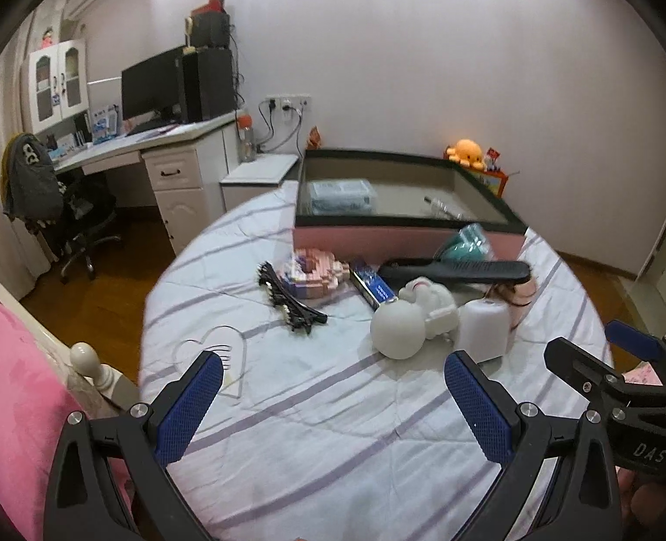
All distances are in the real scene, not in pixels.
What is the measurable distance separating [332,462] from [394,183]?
435mm

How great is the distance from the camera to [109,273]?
1.252 m

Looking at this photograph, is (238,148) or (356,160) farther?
(238,148)

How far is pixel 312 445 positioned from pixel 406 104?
4.780 ft

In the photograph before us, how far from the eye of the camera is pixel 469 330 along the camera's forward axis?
0.179 metres

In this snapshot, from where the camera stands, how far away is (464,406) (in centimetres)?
8.5

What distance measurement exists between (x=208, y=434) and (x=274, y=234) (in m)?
0.238

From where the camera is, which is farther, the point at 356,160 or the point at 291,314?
the point at 356,160

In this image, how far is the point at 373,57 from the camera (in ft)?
3.319

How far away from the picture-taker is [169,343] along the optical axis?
7.66 inches

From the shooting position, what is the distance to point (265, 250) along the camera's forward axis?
0.973 feet

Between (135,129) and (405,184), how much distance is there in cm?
166.6

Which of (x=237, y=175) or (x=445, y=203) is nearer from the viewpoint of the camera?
(x=445, y=203)

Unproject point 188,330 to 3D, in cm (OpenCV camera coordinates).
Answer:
(-12.6, 5.2, 20.6)

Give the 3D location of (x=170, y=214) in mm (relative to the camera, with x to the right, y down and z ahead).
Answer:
(-788, -273, 1108)

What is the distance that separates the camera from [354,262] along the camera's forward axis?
27.2 centimetres

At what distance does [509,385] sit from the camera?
174 mm

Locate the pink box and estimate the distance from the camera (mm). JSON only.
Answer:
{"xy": [403, 240], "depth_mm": 270}
